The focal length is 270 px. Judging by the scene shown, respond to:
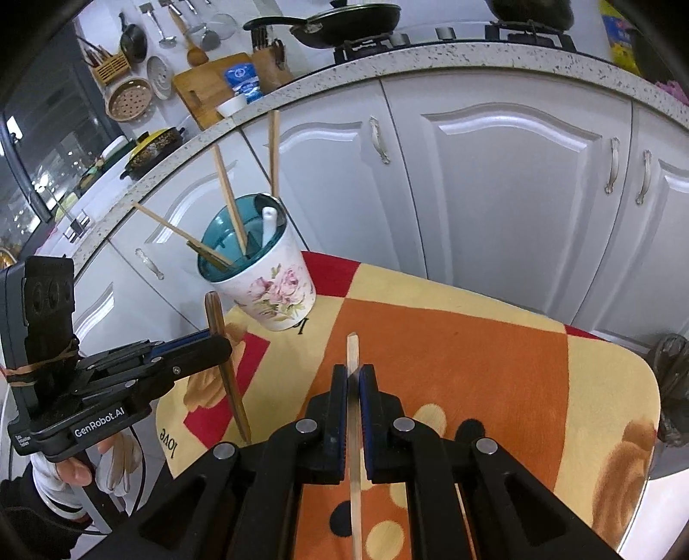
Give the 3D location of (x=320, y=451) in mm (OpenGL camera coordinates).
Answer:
(-8, -44, -72)

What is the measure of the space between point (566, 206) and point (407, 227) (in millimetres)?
383

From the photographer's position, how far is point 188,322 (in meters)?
0.645

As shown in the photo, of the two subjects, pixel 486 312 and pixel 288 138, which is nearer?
pixel 486 312

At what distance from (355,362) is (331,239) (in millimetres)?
759

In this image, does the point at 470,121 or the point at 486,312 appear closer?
the point at 486,312

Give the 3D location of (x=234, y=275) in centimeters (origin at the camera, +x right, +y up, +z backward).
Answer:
(-11.2, 3.0, -24.7)

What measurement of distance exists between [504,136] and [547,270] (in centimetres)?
31.5

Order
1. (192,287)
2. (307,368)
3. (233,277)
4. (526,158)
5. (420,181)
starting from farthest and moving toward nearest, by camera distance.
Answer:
1. (192,287)
2. (420,181)
3. (526,158)
4. (307,368)
5. (233,277)

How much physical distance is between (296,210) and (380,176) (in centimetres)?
35.6

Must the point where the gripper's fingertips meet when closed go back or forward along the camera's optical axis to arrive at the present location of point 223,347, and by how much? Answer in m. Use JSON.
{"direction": "forward", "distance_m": 0.022}

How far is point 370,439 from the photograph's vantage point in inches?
3.00

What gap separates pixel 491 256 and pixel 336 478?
0.609 meters

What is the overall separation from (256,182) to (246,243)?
50.5 centimetres

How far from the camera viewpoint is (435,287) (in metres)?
0.296

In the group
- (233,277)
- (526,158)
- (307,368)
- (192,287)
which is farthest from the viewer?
(192,287)

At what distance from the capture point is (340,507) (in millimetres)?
182

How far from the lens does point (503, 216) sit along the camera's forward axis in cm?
44.5

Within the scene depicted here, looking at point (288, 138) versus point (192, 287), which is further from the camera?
point (192, 287)

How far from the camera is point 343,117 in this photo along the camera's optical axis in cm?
44.5

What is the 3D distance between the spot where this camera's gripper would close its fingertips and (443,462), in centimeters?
7.4

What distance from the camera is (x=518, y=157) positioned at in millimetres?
330

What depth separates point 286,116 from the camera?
19.61 inches

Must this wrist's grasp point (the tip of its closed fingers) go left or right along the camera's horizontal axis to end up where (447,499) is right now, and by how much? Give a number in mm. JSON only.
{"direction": "right", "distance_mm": 22}

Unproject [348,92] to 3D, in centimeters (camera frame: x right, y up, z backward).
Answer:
(0.3, 40.8, -38.9)

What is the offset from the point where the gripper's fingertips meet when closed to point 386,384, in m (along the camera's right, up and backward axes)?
(0.037, -0.039, -0.116)

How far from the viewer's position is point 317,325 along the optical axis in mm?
322
